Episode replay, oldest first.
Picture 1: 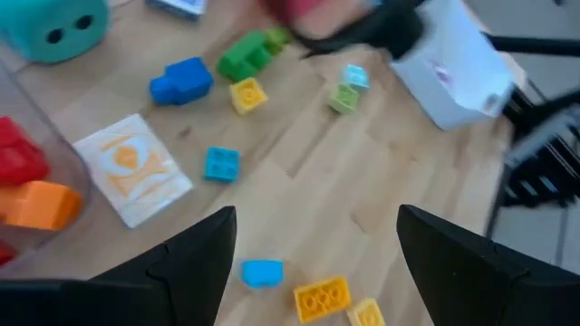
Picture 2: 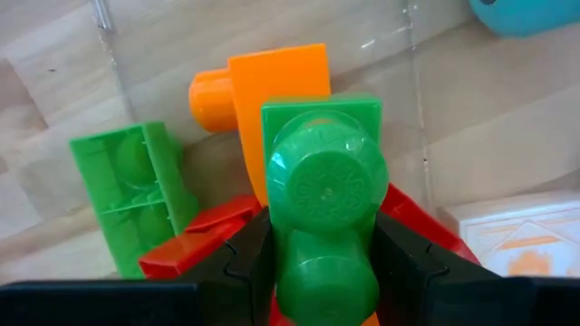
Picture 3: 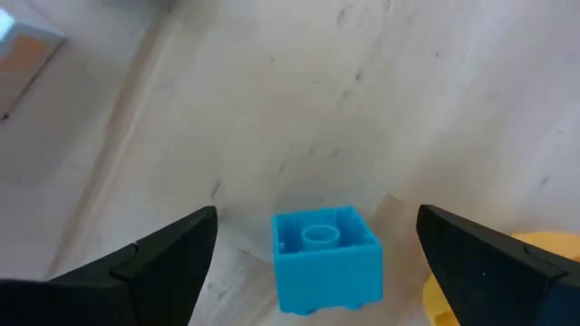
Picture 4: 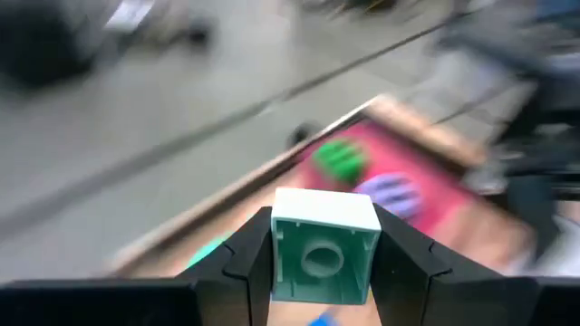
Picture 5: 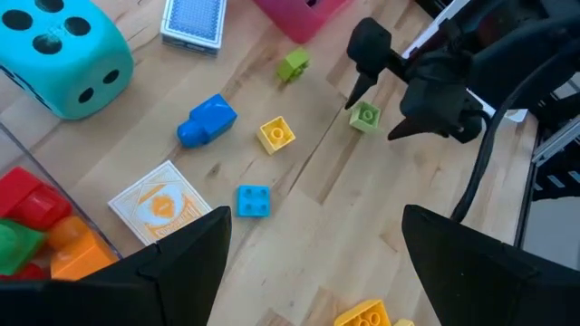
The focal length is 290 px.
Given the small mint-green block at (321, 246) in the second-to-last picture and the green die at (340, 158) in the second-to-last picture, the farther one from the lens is the green die.
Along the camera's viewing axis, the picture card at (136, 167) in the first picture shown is 27 cm out.
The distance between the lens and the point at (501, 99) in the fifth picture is 23 cm.
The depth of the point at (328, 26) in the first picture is 45 cm.
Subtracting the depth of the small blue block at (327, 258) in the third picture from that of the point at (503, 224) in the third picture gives 4 cm.
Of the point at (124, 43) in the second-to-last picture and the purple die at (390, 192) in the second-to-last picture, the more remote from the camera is the point at (124, 43) in the second-to-last picture.
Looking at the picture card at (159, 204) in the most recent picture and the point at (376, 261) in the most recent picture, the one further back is the point at (376, 261) in the most recent picture.
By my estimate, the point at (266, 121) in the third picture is 10 cm from the camera.
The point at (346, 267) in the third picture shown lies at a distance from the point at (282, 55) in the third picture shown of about 7 cm.
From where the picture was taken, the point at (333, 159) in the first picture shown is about 39 cm away.
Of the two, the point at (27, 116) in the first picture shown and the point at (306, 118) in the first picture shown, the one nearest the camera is the point at (27, 116) in the first picture shown.
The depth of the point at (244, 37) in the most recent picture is 38 cm.
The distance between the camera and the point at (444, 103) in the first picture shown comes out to 46 cm.
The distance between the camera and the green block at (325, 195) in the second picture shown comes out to 7 cm.
